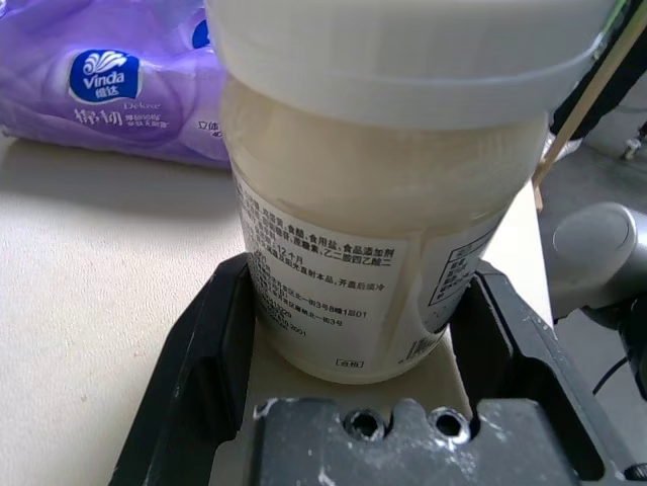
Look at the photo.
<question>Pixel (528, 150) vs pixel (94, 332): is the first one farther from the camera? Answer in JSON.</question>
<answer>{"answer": false}</answer>
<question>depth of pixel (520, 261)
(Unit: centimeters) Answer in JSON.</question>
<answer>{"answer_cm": 13}</answer>
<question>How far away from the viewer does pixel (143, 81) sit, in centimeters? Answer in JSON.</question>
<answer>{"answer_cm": 13}</answer>
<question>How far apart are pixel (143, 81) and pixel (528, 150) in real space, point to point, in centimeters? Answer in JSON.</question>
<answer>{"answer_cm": 12}</answer>
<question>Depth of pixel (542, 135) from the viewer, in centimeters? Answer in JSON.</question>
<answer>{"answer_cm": 6}</answer>
